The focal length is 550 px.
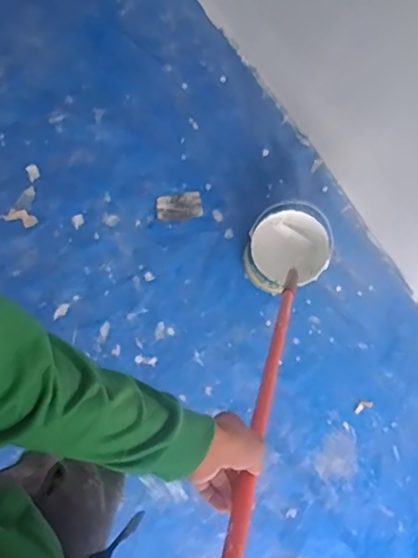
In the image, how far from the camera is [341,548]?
128.3cm

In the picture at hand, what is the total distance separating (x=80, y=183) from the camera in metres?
1.363

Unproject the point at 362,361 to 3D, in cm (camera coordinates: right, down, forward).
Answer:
(36.6, 19.7, 133.9)

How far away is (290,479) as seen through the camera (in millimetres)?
1301

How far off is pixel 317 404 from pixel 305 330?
17.5 centimetres

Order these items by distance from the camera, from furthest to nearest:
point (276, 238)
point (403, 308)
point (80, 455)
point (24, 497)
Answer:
point (403, 308) → point (276, 238) → point (24, 497) → point (80, 455)

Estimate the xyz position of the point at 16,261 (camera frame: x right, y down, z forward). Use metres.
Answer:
(-0.486, -0.045, 1.361)

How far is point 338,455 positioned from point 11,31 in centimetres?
135.6

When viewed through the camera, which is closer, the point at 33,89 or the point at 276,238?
the point at 276,238

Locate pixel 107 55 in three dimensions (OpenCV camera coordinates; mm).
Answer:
(-265, -584, 1393)

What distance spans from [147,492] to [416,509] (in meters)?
0.618

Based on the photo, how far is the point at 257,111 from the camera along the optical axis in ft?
4.634

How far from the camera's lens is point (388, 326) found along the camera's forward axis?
4.408 ft

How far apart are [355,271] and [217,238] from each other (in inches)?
13.80

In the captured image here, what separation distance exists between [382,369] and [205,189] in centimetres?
61.5

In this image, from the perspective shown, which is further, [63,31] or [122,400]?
[63,31]

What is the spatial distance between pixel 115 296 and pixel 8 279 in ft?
0.927

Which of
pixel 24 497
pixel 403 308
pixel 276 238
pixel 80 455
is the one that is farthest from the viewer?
pixel 403 308

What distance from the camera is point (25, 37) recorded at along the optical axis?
4.606ft

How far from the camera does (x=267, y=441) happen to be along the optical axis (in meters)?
1.310

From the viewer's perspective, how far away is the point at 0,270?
1360 mm

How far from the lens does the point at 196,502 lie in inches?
50.88
